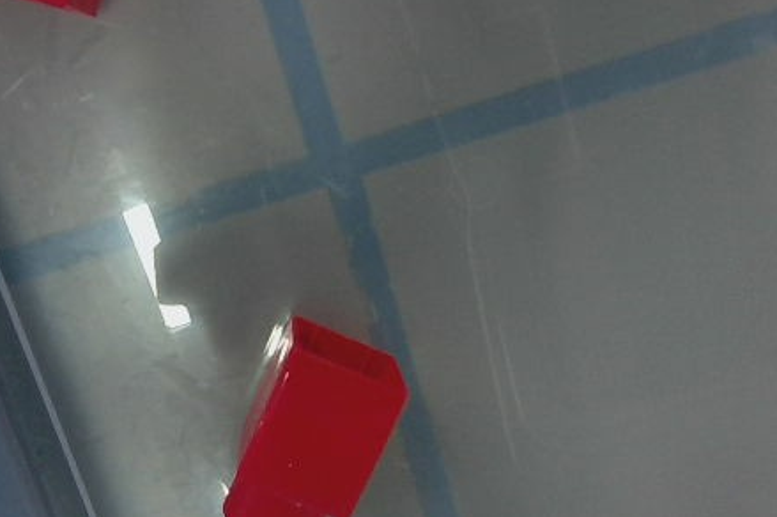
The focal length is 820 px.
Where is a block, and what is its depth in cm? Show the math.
Pixel: (319, 445)
Endpoints: (249, 422), (371, 473)
Size in pixels = √((371 − 249)² + (473 − 422)²) = 132 px
Physical size ≈ 3.3 cm
Distance = focal length × physical size ÷ size in pixels = 820 × 3.3 ÷ 132 = 20.5 cm
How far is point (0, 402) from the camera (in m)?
0.235
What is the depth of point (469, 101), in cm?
22.1
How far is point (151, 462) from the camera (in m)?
0.241
